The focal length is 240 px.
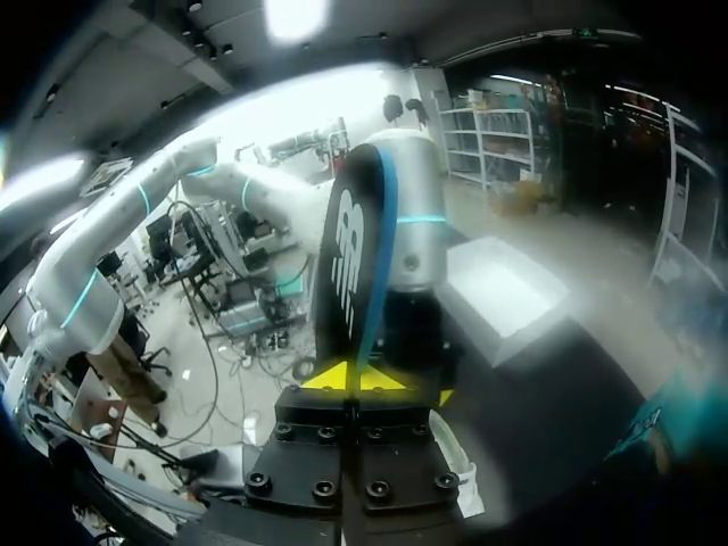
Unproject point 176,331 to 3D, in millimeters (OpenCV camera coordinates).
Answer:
(-2193, 684, 2272)

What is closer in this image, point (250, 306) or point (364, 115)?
point (250, 306)

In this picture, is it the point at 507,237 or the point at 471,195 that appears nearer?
the point at 507,237

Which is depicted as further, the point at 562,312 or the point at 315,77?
the point at 315,77

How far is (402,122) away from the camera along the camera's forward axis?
12.949ft

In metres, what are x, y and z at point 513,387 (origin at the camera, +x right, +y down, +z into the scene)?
(0.337, 0.241, 0.395)

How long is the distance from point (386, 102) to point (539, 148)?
2.828 metres

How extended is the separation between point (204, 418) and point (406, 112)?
5.382 m

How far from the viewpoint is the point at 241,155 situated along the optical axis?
2.840m

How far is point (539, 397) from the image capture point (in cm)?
34.7

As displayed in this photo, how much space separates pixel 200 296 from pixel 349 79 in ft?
14.031

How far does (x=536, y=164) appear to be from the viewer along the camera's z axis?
2286mm

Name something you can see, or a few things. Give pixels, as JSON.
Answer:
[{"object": "insole", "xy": [353, 262]}]

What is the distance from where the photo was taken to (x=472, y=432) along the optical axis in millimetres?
350

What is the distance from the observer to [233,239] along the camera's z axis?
1.897 meters

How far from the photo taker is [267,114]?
331.1 centimetres

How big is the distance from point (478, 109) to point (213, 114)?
14.743 ft

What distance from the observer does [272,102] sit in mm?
3225
